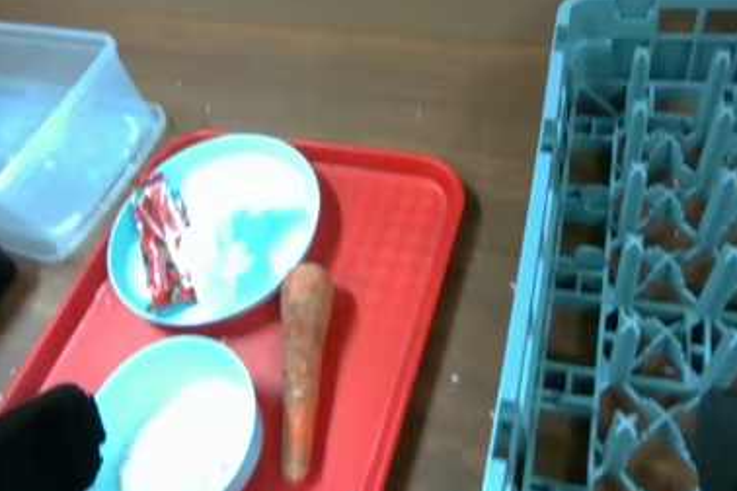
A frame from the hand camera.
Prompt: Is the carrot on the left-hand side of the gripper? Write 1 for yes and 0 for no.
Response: 1

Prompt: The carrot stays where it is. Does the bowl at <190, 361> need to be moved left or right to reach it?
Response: Right.

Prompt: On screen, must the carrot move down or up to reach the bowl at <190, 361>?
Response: Down.

